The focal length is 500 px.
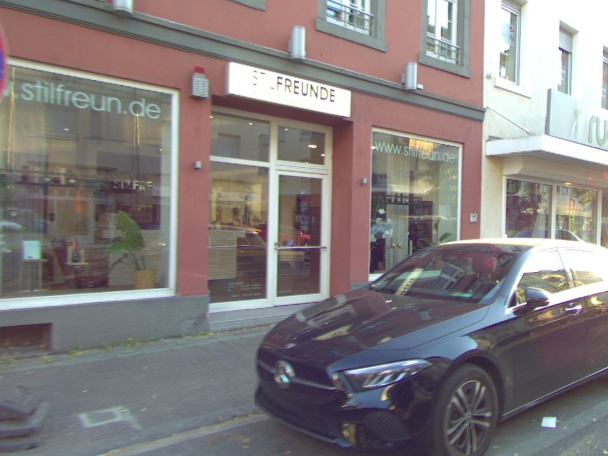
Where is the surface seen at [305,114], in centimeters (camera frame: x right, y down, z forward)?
(4, -169, 786)

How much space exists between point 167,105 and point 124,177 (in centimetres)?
484

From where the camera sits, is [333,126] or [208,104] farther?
[333,126]

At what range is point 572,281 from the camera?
413 cm

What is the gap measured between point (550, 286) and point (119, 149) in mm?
9042

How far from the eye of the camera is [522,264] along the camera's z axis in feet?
12.6

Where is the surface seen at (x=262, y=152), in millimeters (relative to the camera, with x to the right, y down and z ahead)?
(-935, -1722, 12115)

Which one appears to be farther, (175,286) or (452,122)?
(452,122)

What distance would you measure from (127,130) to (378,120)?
15.7 ft

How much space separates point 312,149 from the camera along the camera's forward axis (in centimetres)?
1123

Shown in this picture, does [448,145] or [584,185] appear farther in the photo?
[584,185]

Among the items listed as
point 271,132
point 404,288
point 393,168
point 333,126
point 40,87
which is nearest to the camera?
point 404,288

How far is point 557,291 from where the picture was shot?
3.98 metres

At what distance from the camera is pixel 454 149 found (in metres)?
10.2

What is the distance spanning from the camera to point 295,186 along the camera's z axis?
13.7m

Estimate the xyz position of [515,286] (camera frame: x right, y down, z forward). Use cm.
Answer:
(166, 44, 379)

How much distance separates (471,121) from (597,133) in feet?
9.98

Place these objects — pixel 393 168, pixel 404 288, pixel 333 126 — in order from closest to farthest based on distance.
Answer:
pixel 404 288
pixel 333 126
pixel 393 168

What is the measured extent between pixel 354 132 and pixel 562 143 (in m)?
4.44

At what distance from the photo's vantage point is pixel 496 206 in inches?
404

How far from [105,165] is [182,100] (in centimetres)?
514

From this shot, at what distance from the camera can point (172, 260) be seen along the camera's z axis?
6609mm

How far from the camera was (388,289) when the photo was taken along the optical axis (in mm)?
4379
